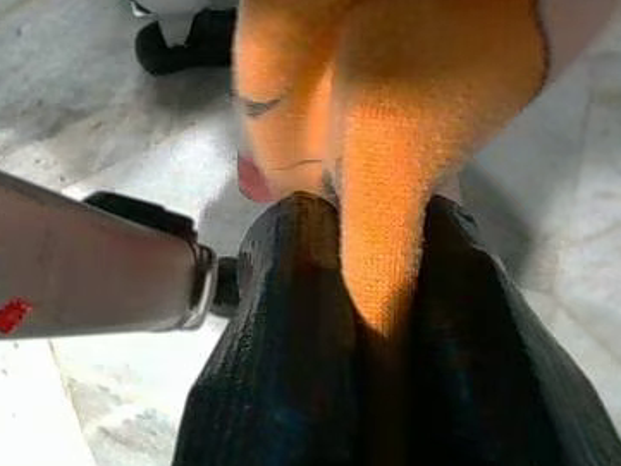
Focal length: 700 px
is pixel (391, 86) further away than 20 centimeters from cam no
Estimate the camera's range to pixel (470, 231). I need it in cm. 7.9 centimeters
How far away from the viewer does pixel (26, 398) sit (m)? 0.794 meters
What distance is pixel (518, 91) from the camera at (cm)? 6.7 centimeters
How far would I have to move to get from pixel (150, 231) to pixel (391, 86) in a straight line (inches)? 14.9 inches
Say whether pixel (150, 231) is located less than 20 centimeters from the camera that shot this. no
